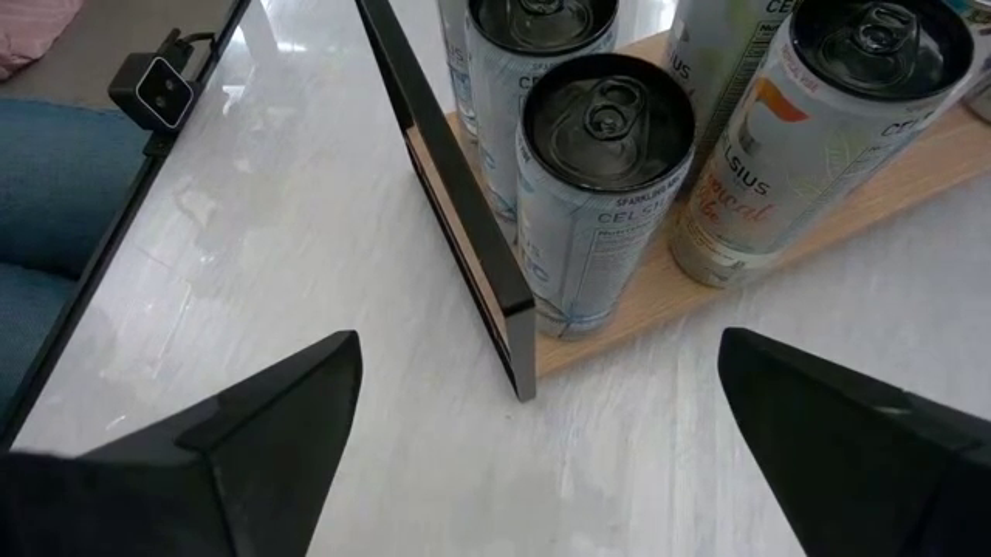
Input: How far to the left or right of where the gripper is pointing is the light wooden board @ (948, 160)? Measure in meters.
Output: 0.295 m right.
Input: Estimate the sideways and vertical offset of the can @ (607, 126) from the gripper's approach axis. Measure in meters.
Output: 0.025 m right; 0.046 m up.
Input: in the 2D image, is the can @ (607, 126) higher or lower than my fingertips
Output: Higher.
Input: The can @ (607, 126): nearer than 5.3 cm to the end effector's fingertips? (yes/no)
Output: No.
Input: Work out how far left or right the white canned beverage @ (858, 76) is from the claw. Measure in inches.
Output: 4.2 in right.
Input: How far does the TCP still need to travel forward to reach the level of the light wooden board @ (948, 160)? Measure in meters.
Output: 0.248 m.
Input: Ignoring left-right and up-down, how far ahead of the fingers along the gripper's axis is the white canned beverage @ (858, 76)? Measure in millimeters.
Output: 79 mm.
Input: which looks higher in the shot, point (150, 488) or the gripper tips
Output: The gripper tips.
